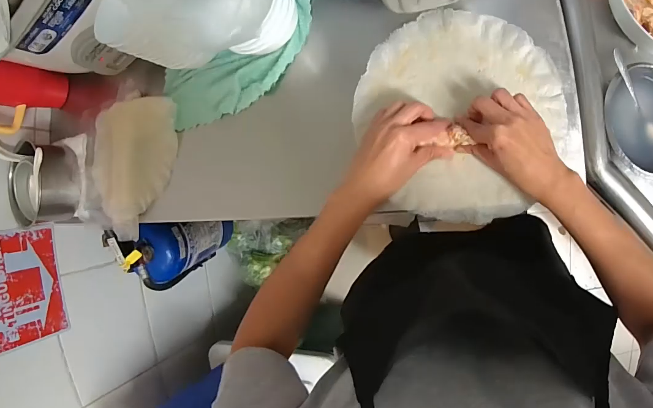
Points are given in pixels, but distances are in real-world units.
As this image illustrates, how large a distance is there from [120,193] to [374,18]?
0.461 metres

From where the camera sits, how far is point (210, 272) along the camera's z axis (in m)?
1.250

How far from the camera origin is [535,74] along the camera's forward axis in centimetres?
37.4

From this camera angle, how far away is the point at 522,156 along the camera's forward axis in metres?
0.325

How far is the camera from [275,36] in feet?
1.353

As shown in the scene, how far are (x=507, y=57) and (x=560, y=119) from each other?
0.098 m

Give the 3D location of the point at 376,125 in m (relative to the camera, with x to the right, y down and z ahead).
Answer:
(0.053, -0.084, 0.394)

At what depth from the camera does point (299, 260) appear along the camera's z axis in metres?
0.371

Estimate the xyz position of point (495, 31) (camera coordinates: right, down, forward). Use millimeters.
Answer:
(197, -207, 382)

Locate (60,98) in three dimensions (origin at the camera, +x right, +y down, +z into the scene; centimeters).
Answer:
(-58.6, -21.2, 64.0)

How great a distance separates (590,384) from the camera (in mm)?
196

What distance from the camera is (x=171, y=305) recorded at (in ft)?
3.404

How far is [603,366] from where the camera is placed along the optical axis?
8.21 inches

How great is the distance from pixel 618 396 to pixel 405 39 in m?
0.438

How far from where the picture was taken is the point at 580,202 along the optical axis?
0.987 feet
